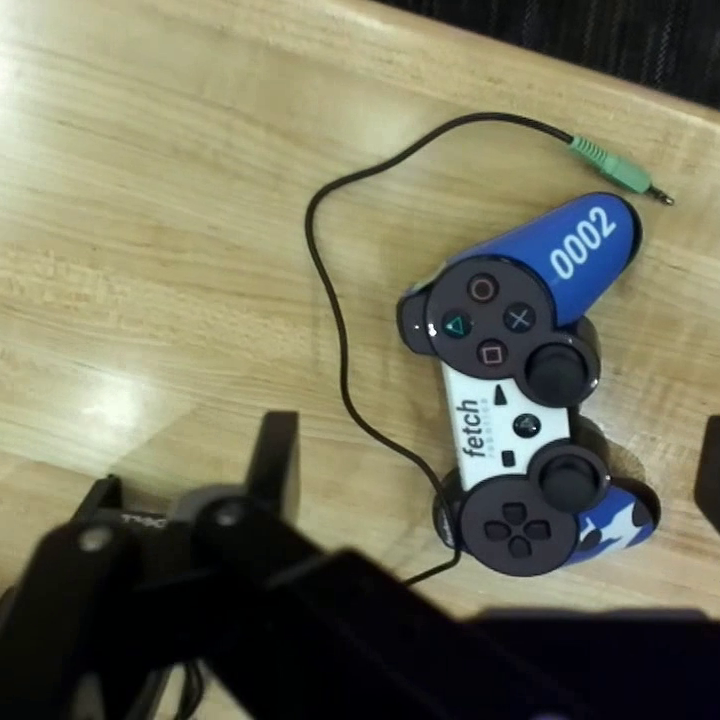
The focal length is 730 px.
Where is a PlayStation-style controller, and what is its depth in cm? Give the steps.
Pixel: (492, 313)
Endpoints: (511, 231), (572, 563)
Size in pixels = sqrt((572 - 511)^2 + (563 - 231)^2) = 338 px
Physical size ≈ 13.5 cm
Depth = focal length * physical size / size in pixels = 730 * 13.5 / 338 = 29.2 cm
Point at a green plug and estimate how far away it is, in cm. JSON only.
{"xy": [621, 171], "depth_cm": 27.9}
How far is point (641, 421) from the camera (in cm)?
32.3
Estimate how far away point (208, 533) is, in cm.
10.8
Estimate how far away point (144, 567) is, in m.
0.11
